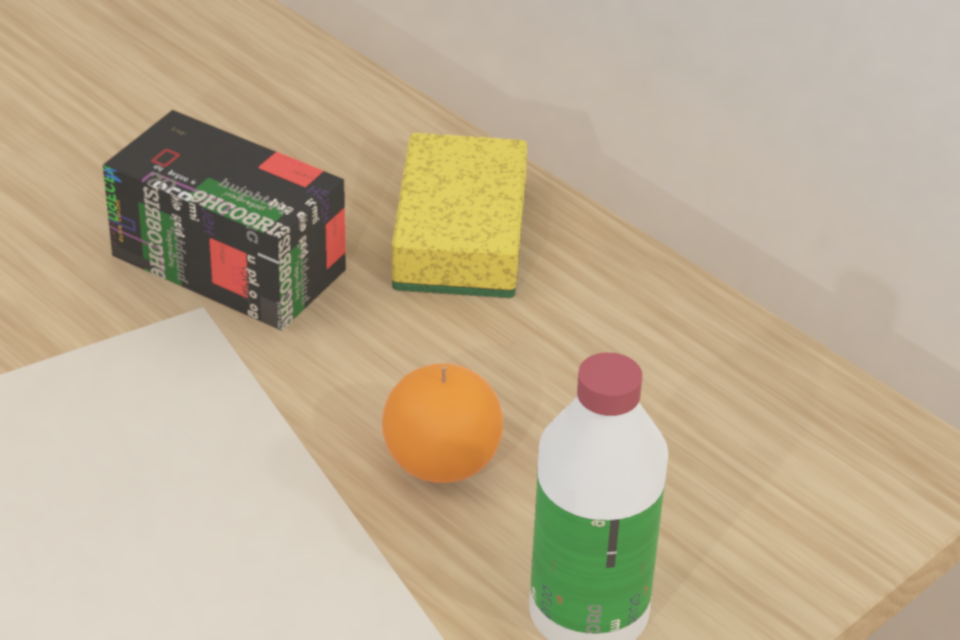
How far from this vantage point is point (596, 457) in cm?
102.1

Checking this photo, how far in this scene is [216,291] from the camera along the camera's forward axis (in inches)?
50.71

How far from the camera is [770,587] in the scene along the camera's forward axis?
3.726ft

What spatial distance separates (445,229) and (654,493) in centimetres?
30.7

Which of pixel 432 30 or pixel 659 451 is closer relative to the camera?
pixel 659 451

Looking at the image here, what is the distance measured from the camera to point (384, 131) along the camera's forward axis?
1429 millimetres

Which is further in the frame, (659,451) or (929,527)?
(929,527)

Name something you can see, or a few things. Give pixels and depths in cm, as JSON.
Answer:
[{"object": "sponge", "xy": [460, 216], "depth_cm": 130.5}]

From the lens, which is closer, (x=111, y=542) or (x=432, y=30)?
(x=111, y=542)

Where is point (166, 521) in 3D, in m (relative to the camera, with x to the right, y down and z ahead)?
(-0.166, 0.107, 1.158)

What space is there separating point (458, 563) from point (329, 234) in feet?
0.787

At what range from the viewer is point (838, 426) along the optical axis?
1.229 metres

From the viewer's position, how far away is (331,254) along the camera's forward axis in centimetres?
129.6

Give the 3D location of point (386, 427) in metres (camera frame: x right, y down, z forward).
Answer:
(-0.050, 0.057, 1.165)

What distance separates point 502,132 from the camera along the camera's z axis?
1.604m

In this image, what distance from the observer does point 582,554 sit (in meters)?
1.053

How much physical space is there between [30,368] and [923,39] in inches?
21.55

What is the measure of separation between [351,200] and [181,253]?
5.27 inches
